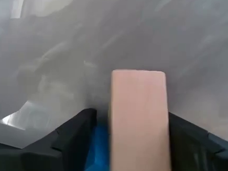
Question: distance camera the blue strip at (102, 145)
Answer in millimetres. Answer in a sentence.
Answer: From where the picture was taken, the blue strip at (102, 145) is about 96 millimetres away.

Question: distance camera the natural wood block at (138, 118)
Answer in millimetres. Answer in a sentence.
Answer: From where the picture was taken, the natural wood block at (138, 118) is about 81 millimetres away.

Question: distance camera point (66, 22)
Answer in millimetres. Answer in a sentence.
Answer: From where the picture was taken, point (66, 22) is about 78 millimetres away.

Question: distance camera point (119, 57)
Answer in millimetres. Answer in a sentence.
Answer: From where the picture was taken, point (119, 57) is about 91 millimetres away.

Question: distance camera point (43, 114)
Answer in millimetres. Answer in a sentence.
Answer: From where the picture was taken, point (43, 114) is about 105 millimetres away.

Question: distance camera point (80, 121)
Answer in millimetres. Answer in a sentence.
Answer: From where the picture was taken, point (80, 121) is about 85 millimetres away.

